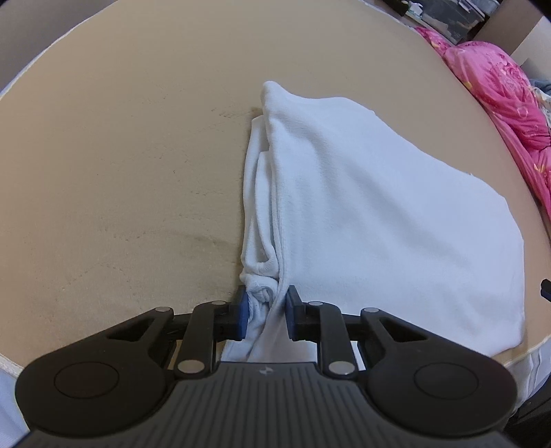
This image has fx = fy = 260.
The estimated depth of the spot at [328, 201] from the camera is 19 cm.
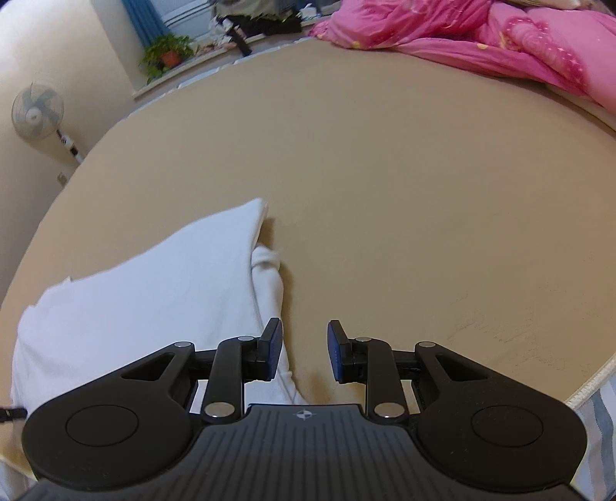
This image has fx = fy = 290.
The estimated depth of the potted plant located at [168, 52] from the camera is 160 cm.
